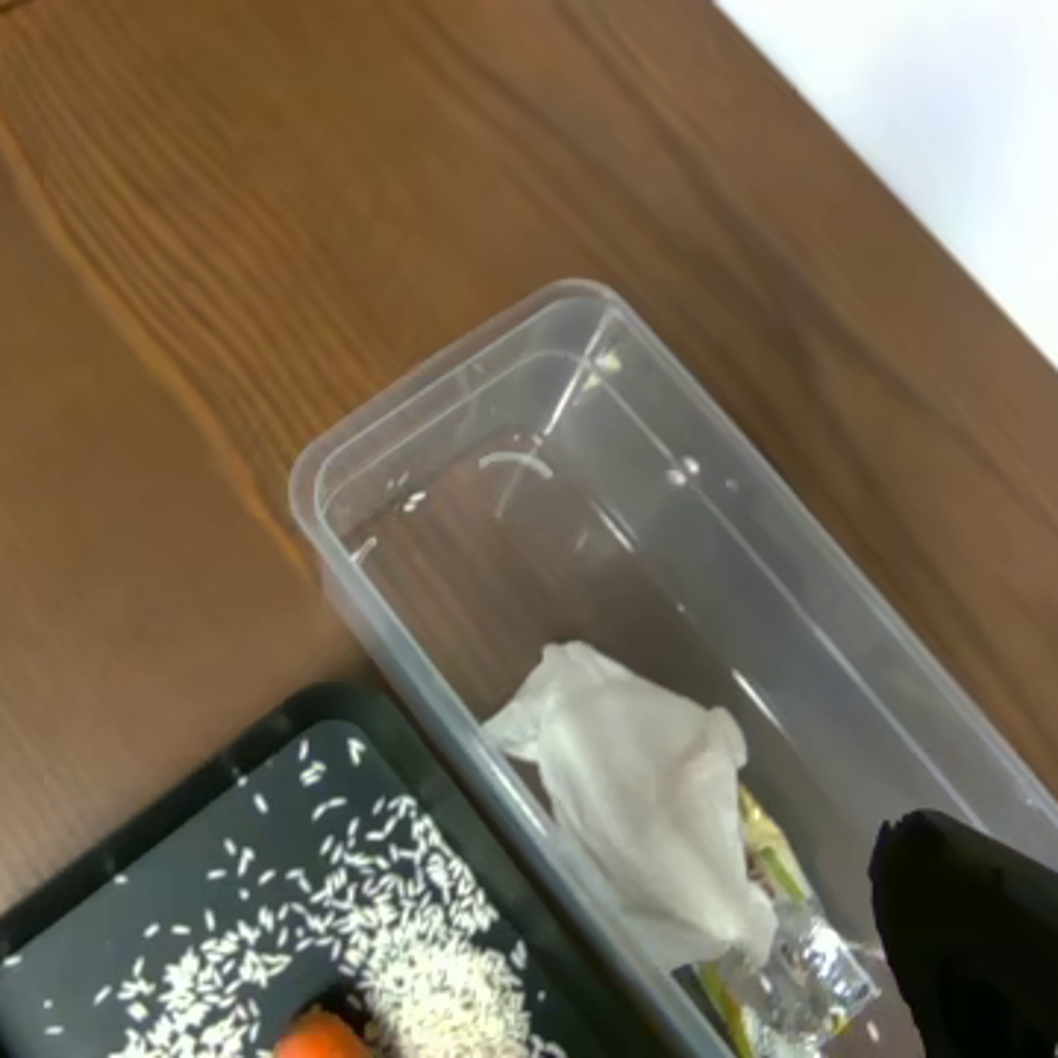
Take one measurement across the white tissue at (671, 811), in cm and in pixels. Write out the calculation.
True span ≈ 12.7 cm
Endpoints: (552, 648), (768, 945)
Span in pixels = √((768 − 552)² + (945 − 648)²) = 367 px
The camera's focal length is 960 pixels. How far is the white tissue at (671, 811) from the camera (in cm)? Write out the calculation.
Distance = focal length × true span ÷ span in pixels = 960 × 12.7 ÷ 367 = 33.2 cm
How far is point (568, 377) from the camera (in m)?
0.357
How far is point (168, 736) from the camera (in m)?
0.354
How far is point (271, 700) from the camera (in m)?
0.362
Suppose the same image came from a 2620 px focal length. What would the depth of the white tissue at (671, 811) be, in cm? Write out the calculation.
Distance = focal length × true span ÷ span in pixels = 2620 × 12.7 ÷ 367 = 90.7 cm
